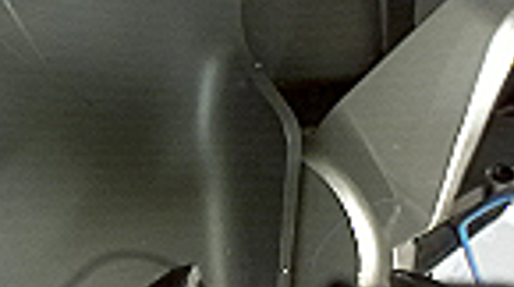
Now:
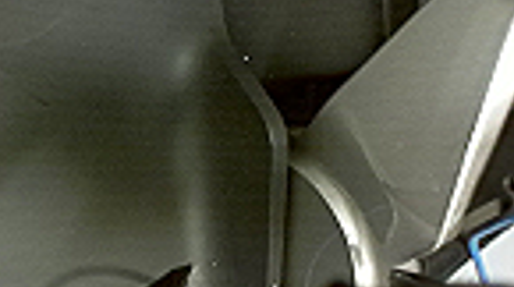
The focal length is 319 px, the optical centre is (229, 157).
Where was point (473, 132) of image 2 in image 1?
[460, 131]
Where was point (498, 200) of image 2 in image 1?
[482, 186]
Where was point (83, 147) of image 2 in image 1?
[120, 141]
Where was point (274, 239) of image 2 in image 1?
[286, 227]
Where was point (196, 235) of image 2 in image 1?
[215, 224]
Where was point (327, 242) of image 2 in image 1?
[335, 229]
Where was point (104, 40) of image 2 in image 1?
[142, 48]
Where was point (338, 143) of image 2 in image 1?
[345, 141]
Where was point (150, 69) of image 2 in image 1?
[179, 73]
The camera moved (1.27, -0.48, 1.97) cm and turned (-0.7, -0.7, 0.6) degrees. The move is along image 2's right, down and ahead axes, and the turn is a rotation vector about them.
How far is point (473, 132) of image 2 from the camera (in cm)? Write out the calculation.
Match in image 1: (460, 131)
Lens distortion: small
Corrected for the turn = (460, 131) rotated by (0.7, 0.7, -0.6) degrees = (466, 124)
Parallax in y = 124 - 132 = -8 px, too small to triangulate
Depth ~ 10.7 cm
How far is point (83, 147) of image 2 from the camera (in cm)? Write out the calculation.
Match in image 1: (120, 141)
Lens distortion: small
Corrected for the turn = (120, 141) rotated by (0.7, 0.7, -0.6) degrees = (124, 138)
Parallax in x = 124 - 83 = 41 px
Pixels from centre = 124 - 229 = -105 px
Depth = (focal length * move right - pixels from centre * move ahead) / parallax = (319 * 1.27 - (-105) * 1.97) / 41 = (405.13 - (-206.85)) / 41 = 611.98 / 41 = 14.9 cm
